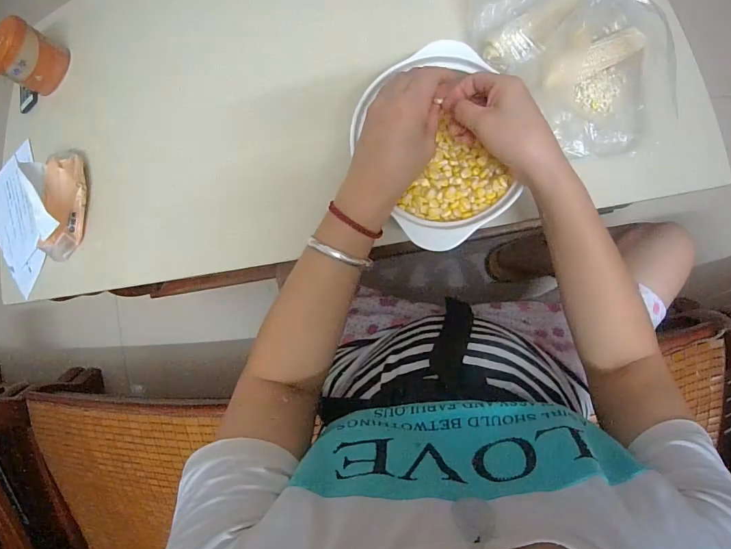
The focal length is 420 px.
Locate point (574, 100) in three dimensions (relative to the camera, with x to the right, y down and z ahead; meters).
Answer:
(0.246, -0.200, 0.418)

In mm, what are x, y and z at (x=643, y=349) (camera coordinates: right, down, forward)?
(247, 73, 313)

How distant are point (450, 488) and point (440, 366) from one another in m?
0.13

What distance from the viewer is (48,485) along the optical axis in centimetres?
77.3

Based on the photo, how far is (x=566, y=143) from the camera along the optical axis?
1.322 ft

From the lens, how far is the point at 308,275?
0.35 m

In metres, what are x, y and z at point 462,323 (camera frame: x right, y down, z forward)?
(0.097, 0.050, 0.415)

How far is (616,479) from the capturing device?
0.21m

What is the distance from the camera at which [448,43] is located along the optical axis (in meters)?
0.35

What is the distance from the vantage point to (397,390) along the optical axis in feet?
1.21

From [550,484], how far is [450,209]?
255 millimetres

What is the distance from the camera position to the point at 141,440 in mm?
701

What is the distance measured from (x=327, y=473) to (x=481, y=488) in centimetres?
10.2

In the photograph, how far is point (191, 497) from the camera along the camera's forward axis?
0.23 meters

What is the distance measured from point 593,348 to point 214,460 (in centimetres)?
32.0

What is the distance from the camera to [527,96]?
0.999ft
